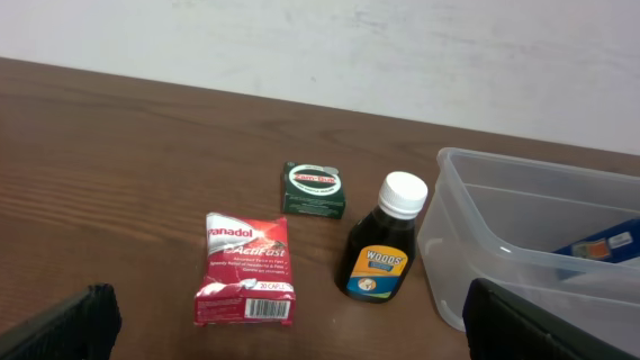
Given the gripper's current pointing direction, how far ahead of the fingertips is the bottle, in centimetres? Round it. Reply in plain English. About 14 cm along the axis.
how far do I still have to push forward to be even with the white cap
Measure in centimetres. Round it. Reply in plain English. Looks like 14 cm.
The distance from the gripper fingertips to the small green box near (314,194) is what, in centimetres? Round it. Reply in plain English. My estimate: 27 cm.
Estimate the straight-line distance from the gripper tips to the container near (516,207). Measure in centimetres. Round it. Reply in plain English. 34 cm from the fingertips.
Compared with the jaws, is the bottle on the left or the right? Reply in plain English. I'm going with right.
From the jaws, how far left or right is the white cap, in centimetres? Round it. Reply in plain English. Maybe 8 cm right.
